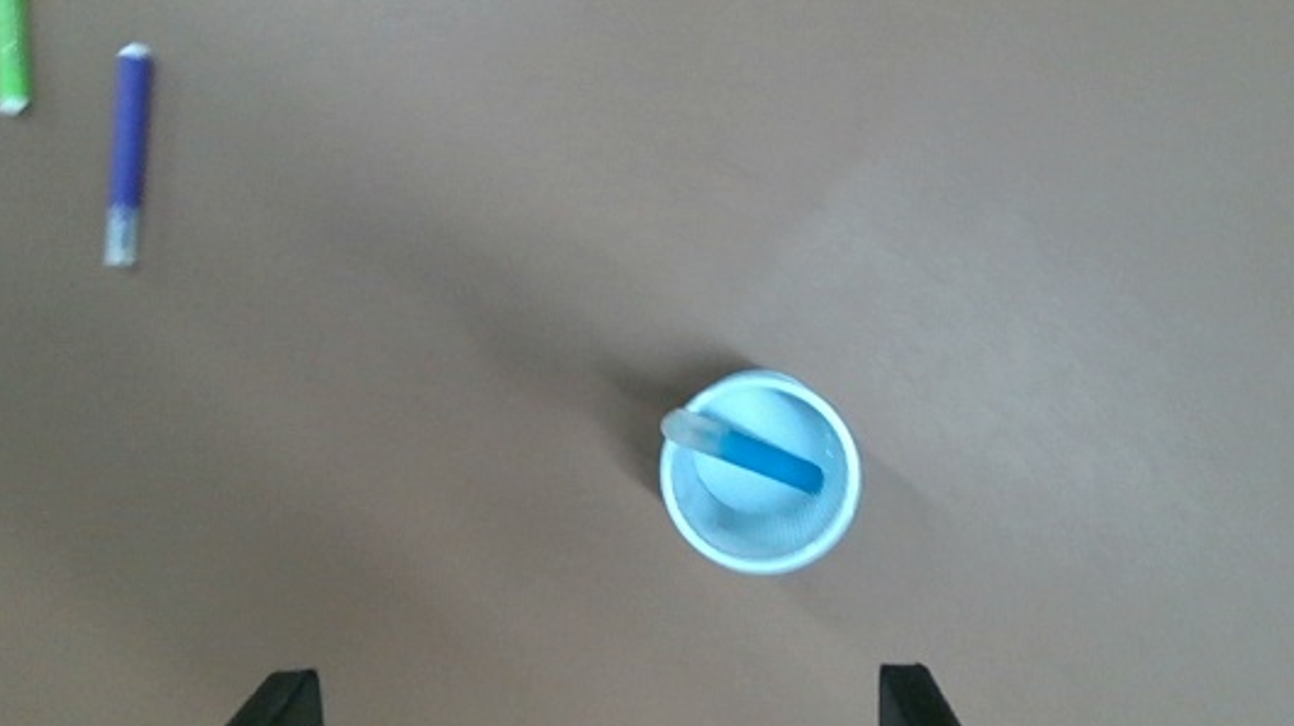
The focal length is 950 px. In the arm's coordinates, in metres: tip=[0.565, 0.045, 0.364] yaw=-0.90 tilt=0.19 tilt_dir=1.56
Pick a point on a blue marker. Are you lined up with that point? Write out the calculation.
Blue marker: at (688, 429)
Going straight down, the gripper lands at: (725, 464)
Error right in the picture ≈ -0.014 m
Error up in the picture ≈ 0.019 m
Picture right, in the arm's axes = (cos(yaw), sin(yaw)) = (cos(-0.90), sin(-0.90)) = (0.622, -0.783)
Picture up, in the arm's axes = (-sin(yaw), cos(yaw)) = (0.783, 0.622)
Move = error right × picture right + error up × picture up = -0.014 × (0.622, -0.783) + 0.019 × (0.783, 0.622) = (0.006, 0.023) m
Goal = tip + move = (0.565, 0.045) + (0.006, 0.023) = (0.571, 0.068) m
Distance to move = √(0.006² + 0.023²) = 0.024 m
Lined up (within 0.02 m)? 0.024 ≥ 0.02, so no
